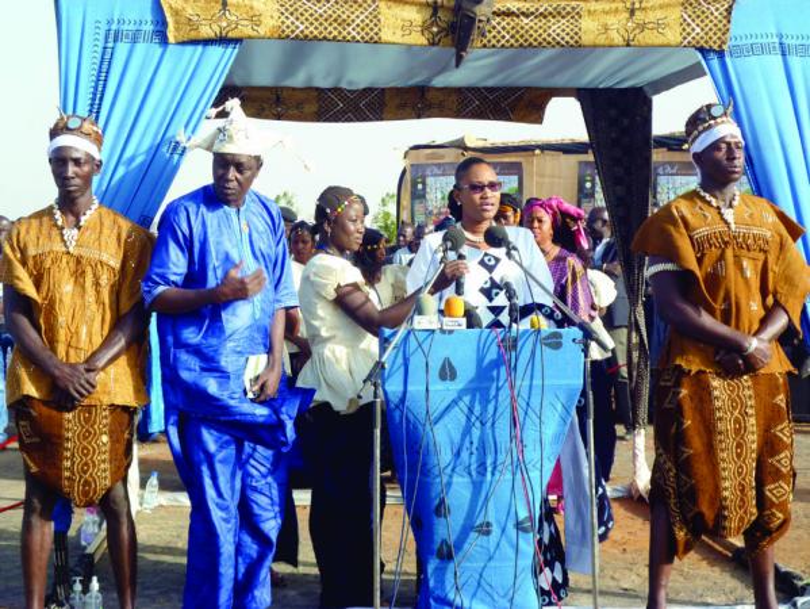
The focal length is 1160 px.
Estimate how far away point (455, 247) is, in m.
4.461
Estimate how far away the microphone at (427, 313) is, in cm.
446.5
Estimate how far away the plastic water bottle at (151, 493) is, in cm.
728.5
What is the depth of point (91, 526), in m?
6.137
